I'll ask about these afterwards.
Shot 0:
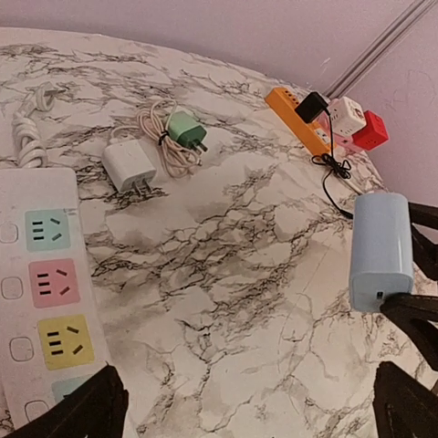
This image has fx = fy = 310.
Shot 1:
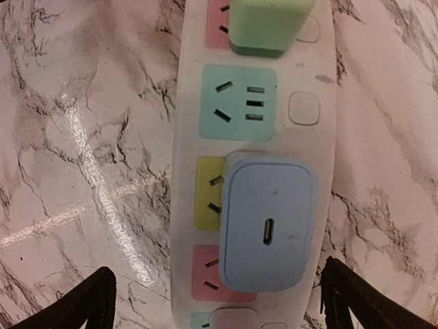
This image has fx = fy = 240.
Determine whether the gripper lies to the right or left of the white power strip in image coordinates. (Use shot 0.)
right
